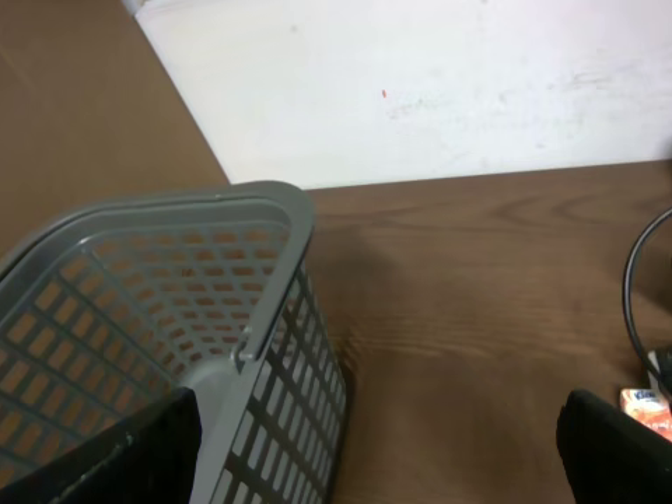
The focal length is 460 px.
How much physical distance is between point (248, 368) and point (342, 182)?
61.4 centimetres

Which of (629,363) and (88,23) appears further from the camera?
(88,23)

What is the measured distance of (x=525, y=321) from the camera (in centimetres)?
53.9

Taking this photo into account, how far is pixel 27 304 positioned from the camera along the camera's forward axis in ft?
1.422

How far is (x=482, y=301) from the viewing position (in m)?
0.579

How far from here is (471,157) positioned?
74.3 cm

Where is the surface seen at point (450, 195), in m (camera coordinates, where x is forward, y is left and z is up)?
(0.747, -0.192, 0.095)

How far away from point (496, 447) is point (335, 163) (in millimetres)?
543

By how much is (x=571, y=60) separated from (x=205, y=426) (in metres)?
0.667

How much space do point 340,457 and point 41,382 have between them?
0.983 feet

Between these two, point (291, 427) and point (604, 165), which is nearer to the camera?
point (291, 427)

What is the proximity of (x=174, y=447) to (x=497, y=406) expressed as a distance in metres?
0.460

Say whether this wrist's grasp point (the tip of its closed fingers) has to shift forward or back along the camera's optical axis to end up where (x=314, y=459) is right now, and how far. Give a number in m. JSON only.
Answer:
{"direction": "forward", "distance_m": 0.312}

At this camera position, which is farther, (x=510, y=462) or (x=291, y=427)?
(x=510, y=462)

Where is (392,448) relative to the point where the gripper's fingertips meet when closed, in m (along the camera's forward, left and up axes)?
(0.391, -0.055, -0.179)

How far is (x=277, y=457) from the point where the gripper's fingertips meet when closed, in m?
0.266

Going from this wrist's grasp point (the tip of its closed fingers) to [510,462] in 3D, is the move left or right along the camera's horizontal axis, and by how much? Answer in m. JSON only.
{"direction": "right", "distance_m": 0.166}

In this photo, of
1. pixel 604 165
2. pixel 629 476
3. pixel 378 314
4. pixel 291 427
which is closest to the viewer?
pixel 629 476

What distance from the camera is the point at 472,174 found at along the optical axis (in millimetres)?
765

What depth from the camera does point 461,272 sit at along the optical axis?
0.626m

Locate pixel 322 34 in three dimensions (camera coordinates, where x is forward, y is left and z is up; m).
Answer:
(0.662, 0.018, 0.316)

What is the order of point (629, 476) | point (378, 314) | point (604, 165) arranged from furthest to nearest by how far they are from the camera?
point (604, 165) > point (378, 314) > point (629, 476)

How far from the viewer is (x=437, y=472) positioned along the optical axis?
454 mm

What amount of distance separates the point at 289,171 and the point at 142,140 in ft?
0.840

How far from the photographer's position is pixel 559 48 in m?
0.588

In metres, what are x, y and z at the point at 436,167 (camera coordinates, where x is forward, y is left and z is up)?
(0.774, -0.174, 0.146)

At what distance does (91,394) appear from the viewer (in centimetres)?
48.5
